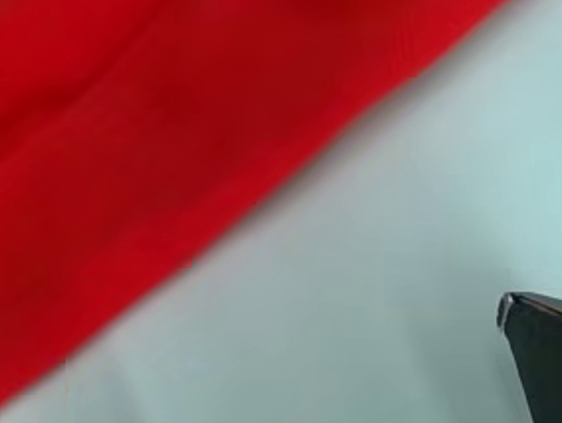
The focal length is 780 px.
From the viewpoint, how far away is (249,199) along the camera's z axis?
156 mm

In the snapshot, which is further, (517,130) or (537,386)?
(517,130)

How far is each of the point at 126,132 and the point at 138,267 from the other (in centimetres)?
3.0

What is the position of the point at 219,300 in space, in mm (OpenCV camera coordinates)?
(-12, 17, 151)

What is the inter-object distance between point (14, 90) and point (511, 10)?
4.39 inches

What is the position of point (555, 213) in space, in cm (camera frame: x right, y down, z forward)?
(4.4, 0.0, 13.1)

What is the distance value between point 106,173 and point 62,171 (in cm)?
1.2

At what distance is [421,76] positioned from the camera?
0.485 feet

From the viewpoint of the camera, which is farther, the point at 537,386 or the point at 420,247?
the point at 420,247

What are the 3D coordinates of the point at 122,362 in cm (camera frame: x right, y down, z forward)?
(-3.3, 3.1, 15.8)

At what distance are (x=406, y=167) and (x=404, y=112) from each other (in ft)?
0.036

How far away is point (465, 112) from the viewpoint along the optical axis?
0.142 m

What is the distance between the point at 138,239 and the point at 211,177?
21mm

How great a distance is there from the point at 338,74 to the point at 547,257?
0.168 ft

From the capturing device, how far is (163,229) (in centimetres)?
16.1

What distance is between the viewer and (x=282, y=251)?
5.80 inches

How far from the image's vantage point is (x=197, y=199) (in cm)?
16.0

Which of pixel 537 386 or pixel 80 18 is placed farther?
pixel 80 18

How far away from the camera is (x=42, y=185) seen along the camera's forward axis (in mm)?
174

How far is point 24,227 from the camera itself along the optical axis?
0.569 ft

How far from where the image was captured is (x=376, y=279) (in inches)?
5.47
